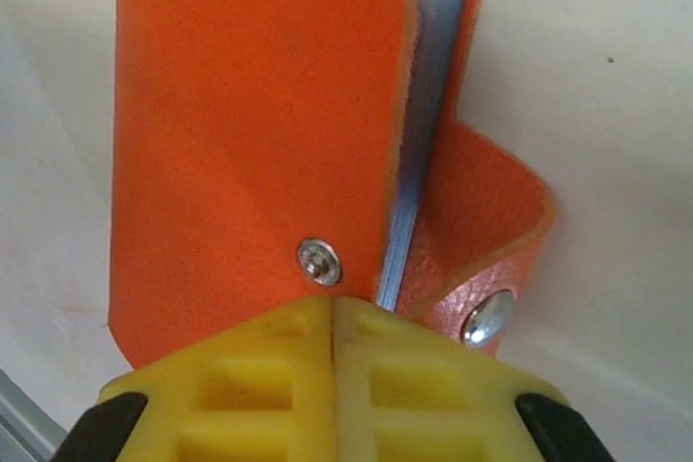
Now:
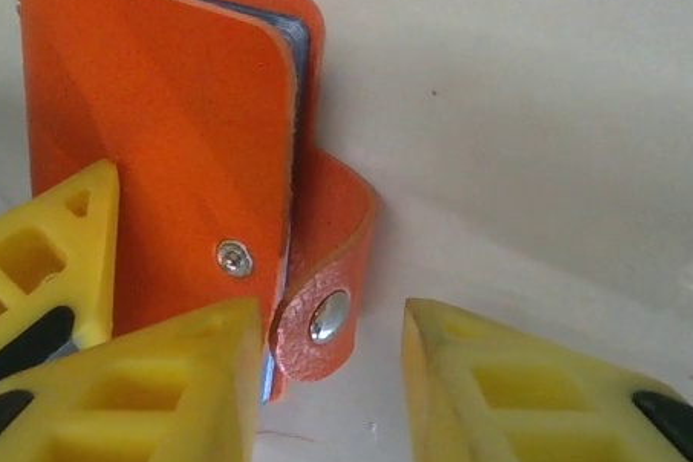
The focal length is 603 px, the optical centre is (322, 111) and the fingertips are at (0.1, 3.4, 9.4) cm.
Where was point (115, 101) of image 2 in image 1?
[211, 46]
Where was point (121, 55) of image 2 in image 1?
out of view
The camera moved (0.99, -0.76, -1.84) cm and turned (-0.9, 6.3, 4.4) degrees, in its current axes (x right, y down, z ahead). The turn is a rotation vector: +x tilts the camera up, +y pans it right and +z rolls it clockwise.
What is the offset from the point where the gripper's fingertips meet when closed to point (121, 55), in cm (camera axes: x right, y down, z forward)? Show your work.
Same point in image 1: out of view, so can't triangulate
Estimated depth ≈ 11.4 cm
Right of the camera = (x - centre x) * depth / focal length = (121 - 322) * 11.4 / 603 = -3.8 cm
Down from the camera = (y - centre y) * depth / focal length = (55 - 111) * 11.4 / 603 = -1.1 cm
Offset = (right, down, depth) - fingertips = (-3.8, -1.1, 11.4) - (0.1, 3.4, 9.4) = (-3.9, -4.5, 2.0) cm
Would the fingertips close on that exact spot? no
